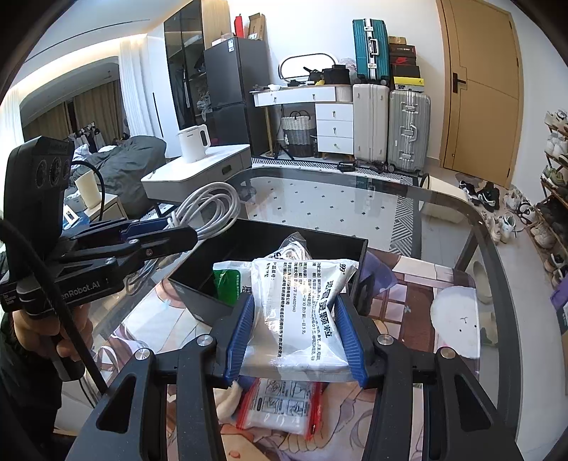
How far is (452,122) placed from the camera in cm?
145.8

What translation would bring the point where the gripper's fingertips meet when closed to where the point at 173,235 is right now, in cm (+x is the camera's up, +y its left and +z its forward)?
(4.3, 8.6, 0.7)

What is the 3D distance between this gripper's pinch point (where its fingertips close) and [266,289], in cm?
2.0

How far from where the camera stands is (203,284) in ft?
0.779

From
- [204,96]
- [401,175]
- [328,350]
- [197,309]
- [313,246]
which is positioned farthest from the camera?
[204,96]

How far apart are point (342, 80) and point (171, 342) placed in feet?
6.658

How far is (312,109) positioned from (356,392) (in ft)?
7.310

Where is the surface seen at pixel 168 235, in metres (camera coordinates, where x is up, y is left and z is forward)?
(0.007, 0.088, 0.134)

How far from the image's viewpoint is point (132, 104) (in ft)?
6.994

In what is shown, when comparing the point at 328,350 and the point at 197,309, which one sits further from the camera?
the point at 197,309

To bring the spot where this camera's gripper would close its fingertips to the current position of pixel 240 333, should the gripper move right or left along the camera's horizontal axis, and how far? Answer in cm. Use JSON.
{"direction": "left", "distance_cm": 2.5}

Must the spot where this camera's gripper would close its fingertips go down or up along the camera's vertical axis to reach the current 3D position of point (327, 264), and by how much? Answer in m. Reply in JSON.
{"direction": "up", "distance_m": 0.025}

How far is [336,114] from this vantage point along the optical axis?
1616mm

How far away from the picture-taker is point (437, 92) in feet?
4.413

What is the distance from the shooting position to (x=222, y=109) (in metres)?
1.975

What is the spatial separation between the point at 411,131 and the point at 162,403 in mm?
1899

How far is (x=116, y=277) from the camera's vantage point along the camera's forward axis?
0.090 m

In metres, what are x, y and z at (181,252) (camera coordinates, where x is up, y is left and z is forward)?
(-0.005, 0.082, 0.144)

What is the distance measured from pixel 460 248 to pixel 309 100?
1.837 meters

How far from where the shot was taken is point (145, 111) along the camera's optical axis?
2.333 m

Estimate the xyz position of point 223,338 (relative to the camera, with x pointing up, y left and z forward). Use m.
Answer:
(-0.038, 0.029, 0.081)

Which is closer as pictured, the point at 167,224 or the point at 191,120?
the point at 167,224

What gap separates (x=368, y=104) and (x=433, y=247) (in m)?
1.618

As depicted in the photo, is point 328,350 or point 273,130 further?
point 273,130

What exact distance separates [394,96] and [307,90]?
750 millimetres

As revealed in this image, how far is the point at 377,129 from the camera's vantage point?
1519mm

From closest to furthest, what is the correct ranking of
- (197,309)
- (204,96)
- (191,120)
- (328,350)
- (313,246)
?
(328,350), (197,309), (313,246), (204,96), (191,120)
